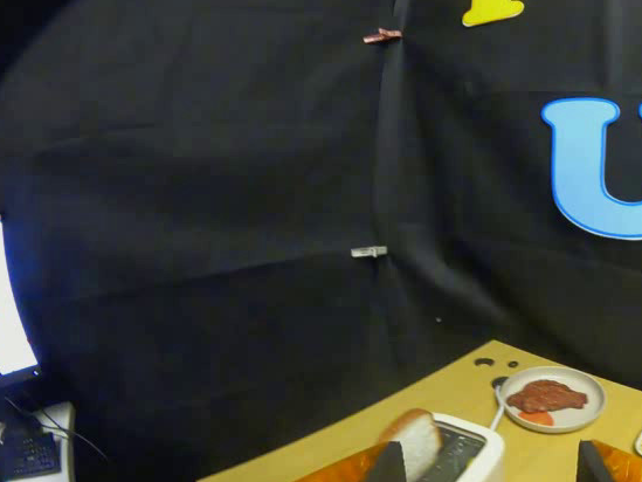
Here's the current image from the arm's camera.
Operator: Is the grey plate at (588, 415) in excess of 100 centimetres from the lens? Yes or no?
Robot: no
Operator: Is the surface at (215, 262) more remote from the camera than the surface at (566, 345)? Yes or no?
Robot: yes
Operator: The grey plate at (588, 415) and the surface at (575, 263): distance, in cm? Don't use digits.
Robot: thirty-five centimetres
